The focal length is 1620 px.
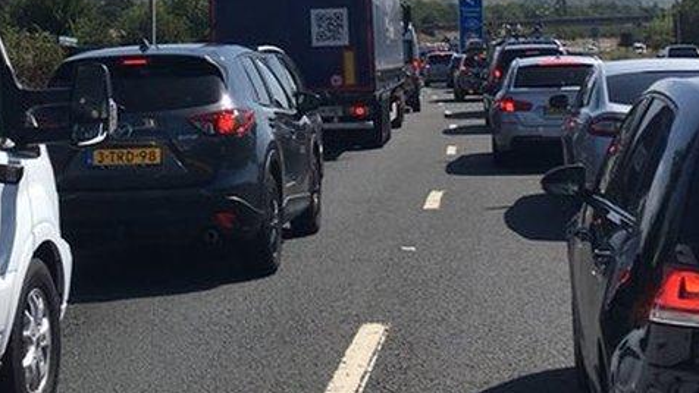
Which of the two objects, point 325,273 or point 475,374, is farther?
point 325,273

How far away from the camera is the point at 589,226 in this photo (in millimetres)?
7013

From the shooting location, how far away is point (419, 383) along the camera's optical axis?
27.6ft

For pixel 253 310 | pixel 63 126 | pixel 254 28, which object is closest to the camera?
pixel 63 126

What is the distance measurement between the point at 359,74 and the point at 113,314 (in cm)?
1508

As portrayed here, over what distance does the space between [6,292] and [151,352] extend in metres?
2.64

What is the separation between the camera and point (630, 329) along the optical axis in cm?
525

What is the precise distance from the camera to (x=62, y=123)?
7.34 metres

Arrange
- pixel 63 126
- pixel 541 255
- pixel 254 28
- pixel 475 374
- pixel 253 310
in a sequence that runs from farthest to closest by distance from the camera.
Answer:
pixel 254 28
pixel 541 255
pixel 253 310
pixel 475 374
pixel 63 126

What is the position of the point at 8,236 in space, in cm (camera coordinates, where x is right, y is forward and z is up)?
(-145, 683, -17)

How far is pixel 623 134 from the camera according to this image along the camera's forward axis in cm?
698

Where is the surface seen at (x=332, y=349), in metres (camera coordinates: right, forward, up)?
(-0.10, 9.40, -0.89)

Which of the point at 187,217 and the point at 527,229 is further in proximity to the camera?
the point at 527,229

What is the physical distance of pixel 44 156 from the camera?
7.75 m

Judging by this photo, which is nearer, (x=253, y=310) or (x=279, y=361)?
(x=279, y=361)

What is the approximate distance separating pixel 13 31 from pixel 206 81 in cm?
2316

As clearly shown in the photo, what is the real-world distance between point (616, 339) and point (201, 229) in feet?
21.3

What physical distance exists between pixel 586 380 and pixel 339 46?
17.7 metres

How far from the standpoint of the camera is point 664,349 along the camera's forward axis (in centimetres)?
494

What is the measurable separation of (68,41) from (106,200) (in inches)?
59.4

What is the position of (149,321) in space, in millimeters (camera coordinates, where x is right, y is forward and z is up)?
(-1289, 10368, -808)

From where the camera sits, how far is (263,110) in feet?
41.1

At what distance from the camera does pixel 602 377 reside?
5.99m
